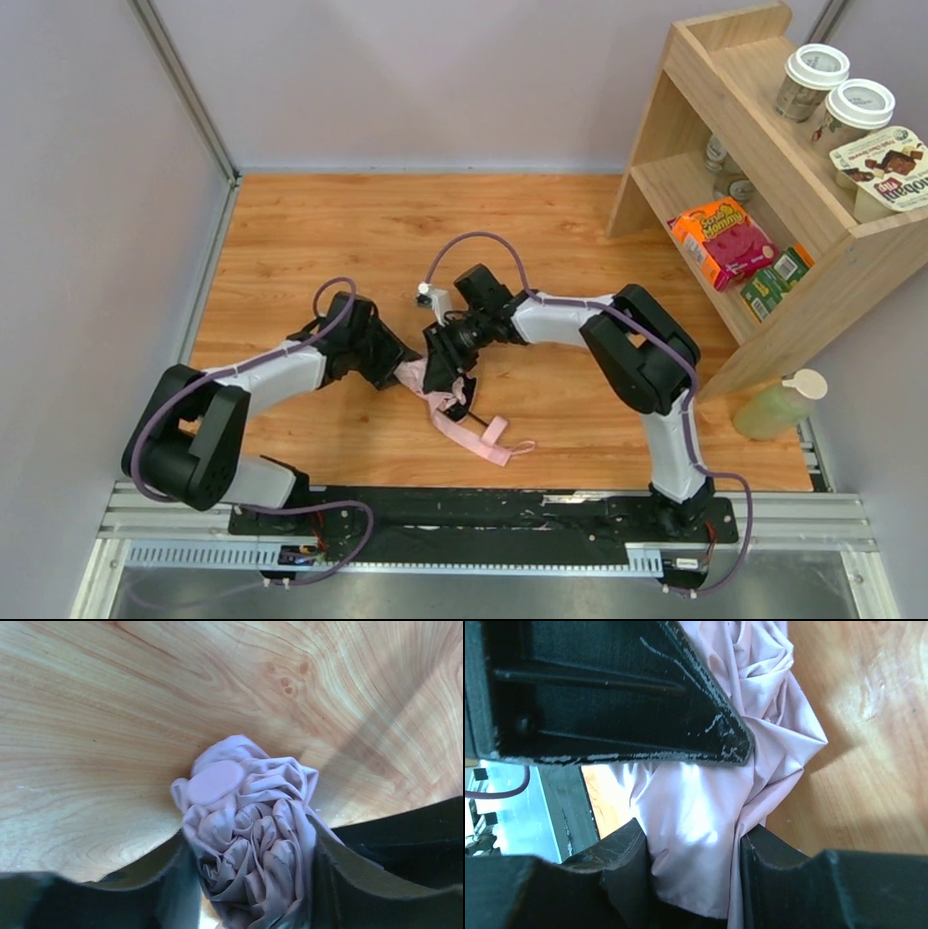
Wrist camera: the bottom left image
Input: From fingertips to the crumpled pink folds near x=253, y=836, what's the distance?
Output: 1.6 in
